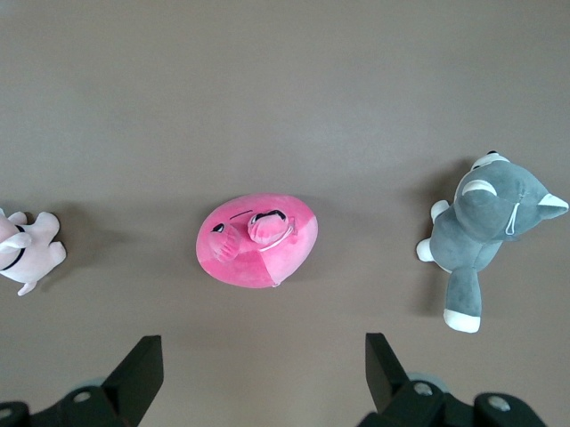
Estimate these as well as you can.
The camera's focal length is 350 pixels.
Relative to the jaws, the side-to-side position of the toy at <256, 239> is 25 millimetres to the left.
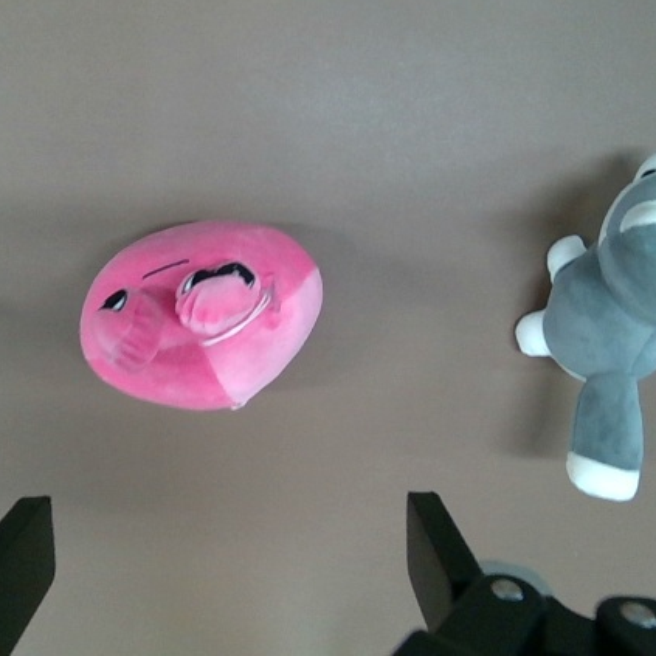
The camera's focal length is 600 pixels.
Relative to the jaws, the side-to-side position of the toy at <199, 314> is 29 millimetres to the left.
